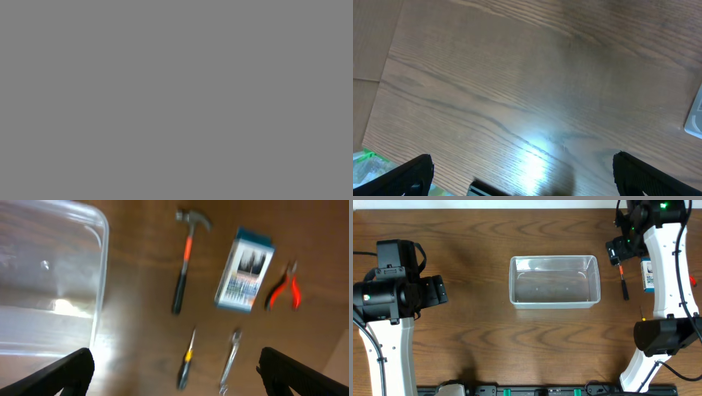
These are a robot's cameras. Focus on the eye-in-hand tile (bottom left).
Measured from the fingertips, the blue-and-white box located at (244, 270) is 0.278 metres away.
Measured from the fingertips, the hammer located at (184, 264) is 0.241 metres away.
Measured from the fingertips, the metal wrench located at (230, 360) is 0.351 metres away.
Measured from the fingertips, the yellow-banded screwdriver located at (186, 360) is 0.295 metres away.
